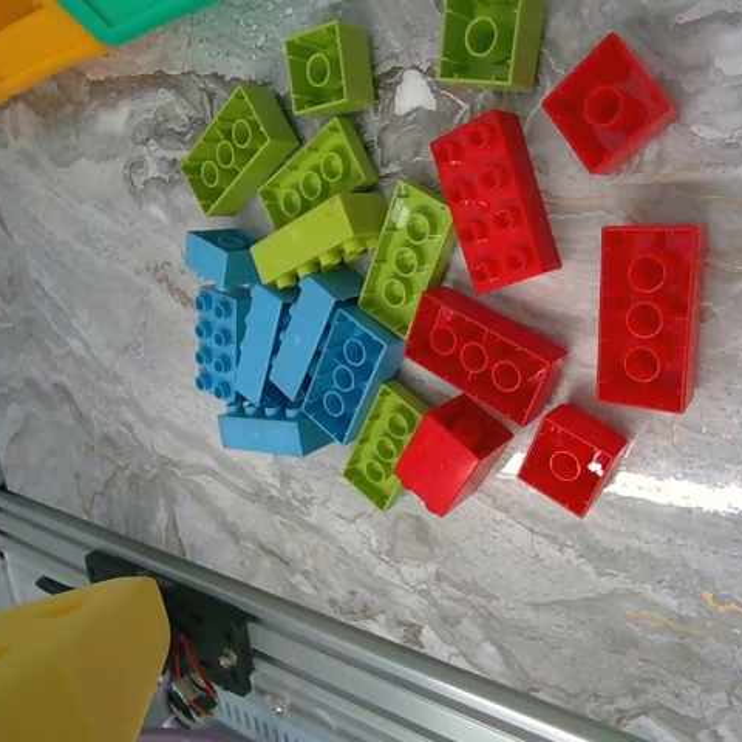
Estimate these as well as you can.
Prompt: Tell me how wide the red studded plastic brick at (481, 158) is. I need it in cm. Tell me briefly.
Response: Probably around 3.5 cm.

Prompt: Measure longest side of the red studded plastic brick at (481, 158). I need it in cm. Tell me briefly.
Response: I'd say 6.2 cm.

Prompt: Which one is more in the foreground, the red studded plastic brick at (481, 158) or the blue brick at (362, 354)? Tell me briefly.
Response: The red studded plastic brick is closer.

